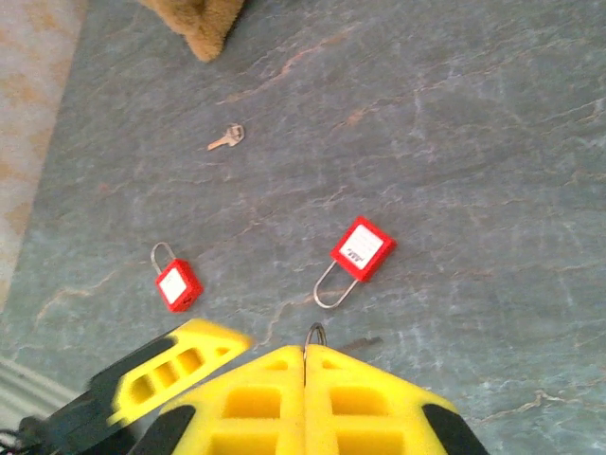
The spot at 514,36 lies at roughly 31.5 cm from the camera.
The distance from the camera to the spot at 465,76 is 32.7 cm.
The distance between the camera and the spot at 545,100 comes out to 29.4 cm.
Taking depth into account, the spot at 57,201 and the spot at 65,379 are 26.4 cm apart.
